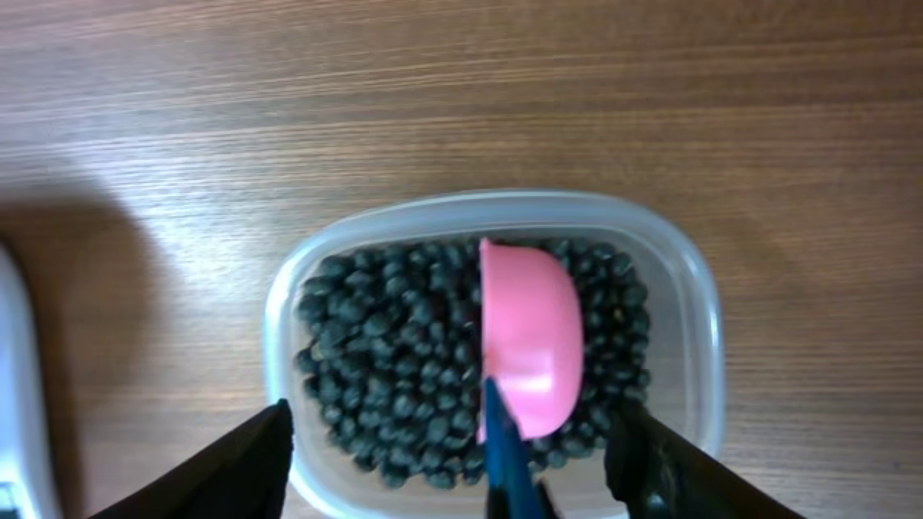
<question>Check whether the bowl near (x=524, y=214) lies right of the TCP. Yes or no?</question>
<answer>yes</answer>
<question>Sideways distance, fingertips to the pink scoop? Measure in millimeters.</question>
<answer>right: 26 mm</answer>
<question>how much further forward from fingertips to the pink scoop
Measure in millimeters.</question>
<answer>64 mm</answer>
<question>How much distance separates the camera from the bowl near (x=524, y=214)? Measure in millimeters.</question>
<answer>162 mm</answer>
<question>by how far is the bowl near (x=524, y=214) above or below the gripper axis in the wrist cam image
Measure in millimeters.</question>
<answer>up: 18 mm</answer>
